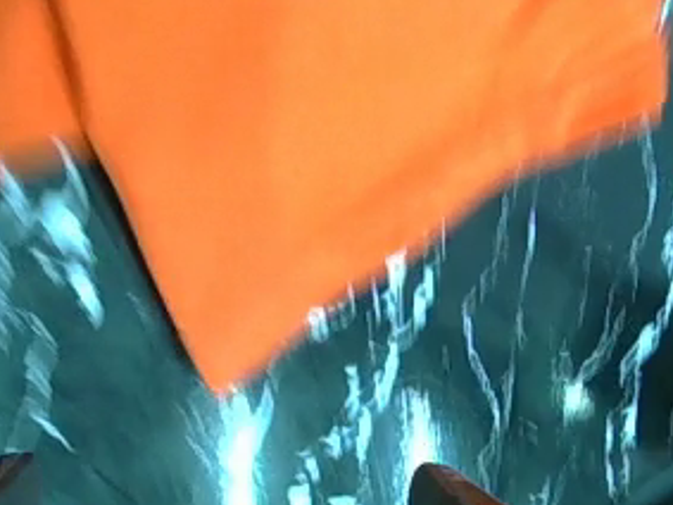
- lens-to-point 219,267 distance (centimeters): 21
- measured depth of point 636,101 (centimeters): 27
- real distance point 179,34 to point 43,48 (centimeters): 3
- closest to lens, point 179,34 or point 307,351: point 179,34
- distance camera to point 279,339 (centimeters): 23
- point 43,48 or point 629,206 in front: point 43,48
